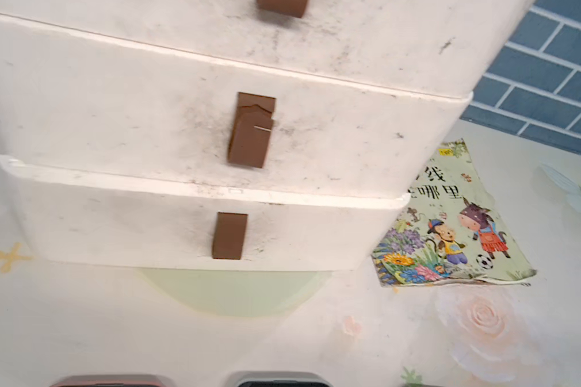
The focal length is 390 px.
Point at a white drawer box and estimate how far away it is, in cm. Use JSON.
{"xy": [91, 217], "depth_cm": 24.2}
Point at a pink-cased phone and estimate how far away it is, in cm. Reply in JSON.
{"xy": [84, 380], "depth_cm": 23.0}
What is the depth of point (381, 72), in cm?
20.0
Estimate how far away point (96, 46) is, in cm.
17.2
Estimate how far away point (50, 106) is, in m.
0.191
